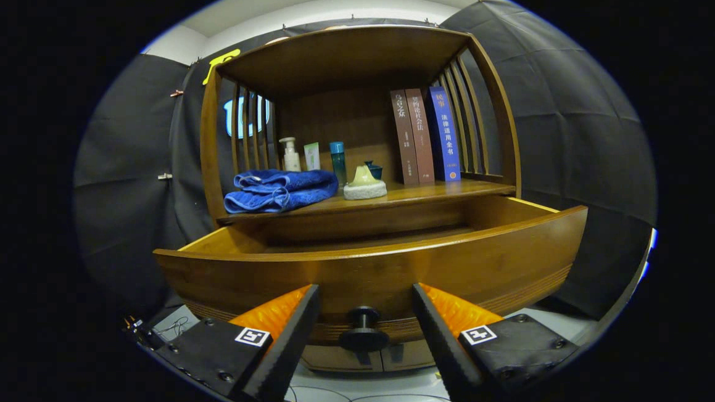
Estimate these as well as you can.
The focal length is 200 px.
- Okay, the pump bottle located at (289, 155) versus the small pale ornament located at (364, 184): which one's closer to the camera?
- the small pale ornament
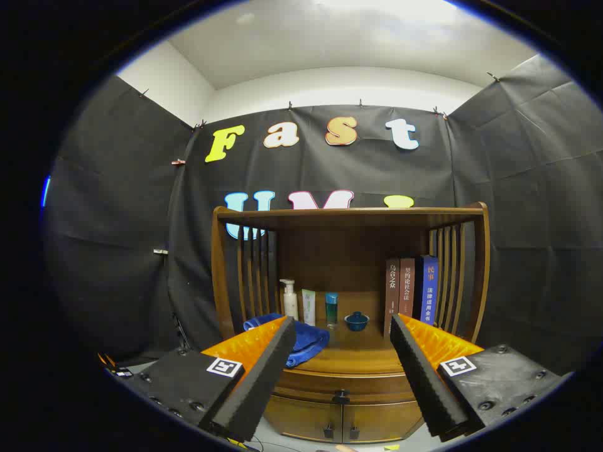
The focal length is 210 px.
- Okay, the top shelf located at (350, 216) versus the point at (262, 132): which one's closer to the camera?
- the top shelf located at (350, 216)
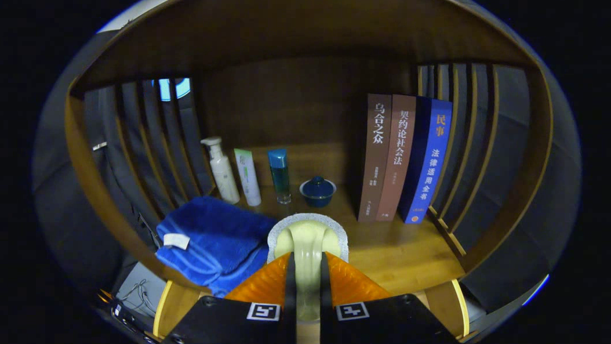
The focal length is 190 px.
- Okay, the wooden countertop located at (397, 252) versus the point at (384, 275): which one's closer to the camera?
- the point at (384, 275)
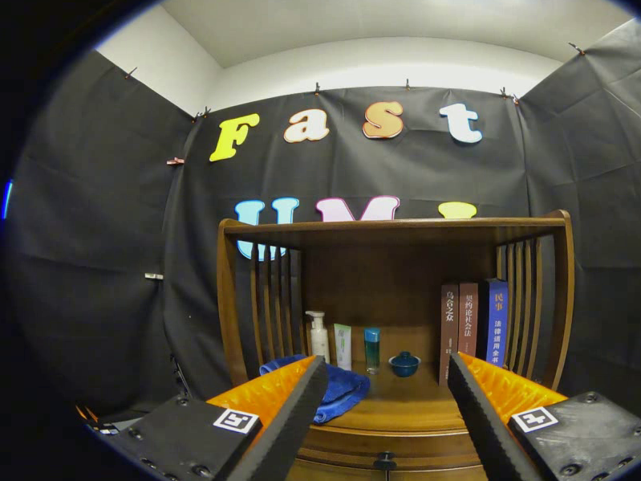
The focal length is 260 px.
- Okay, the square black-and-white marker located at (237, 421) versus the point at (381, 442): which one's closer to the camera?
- the square black-and-white marker located at (237, 421)
